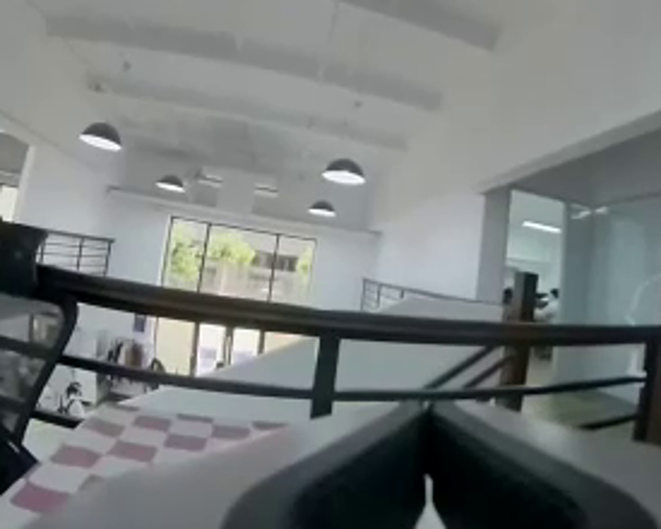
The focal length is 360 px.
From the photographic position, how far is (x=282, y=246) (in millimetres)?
6099

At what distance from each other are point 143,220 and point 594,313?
7.166 m

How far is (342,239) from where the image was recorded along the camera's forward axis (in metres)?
6.092

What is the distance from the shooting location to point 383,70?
3995 millimetres

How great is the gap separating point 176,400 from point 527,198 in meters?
4.191

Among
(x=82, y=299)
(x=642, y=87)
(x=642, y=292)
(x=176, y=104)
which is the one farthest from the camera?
(x=176, y=104)

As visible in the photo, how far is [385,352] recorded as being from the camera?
2505 mm

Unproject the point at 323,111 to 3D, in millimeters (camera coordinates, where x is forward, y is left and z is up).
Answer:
(4961, 160, 2172)

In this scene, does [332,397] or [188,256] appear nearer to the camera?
[332,397]

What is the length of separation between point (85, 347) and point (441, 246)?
6.075 m

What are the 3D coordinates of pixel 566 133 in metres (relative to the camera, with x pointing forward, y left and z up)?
(2.044, -1.600, 0.900)

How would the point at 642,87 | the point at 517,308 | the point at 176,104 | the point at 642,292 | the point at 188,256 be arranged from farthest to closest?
the point at 188,256, the point at 176,104, the point at 642,292, the point at 517,308, the point at 642,87

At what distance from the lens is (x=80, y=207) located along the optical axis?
5.509 metres

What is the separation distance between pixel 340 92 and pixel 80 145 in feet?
13.222

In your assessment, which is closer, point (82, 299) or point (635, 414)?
point (82, 299)

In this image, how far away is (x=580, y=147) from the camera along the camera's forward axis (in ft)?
6.599

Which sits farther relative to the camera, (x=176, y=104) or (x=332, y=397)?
(x=176, y=104)

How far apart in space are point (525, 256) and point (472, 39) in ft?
8.831

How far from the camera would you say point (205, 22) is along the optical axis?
3627mm

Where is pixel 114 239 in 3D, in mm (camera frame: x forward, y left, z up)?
(6200, 3816, 374)

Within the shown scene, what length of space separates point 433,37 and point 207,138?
4.149 meters

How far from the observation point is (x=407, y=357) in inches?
99.92

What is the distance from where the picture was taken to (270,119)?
504.4 centimetres
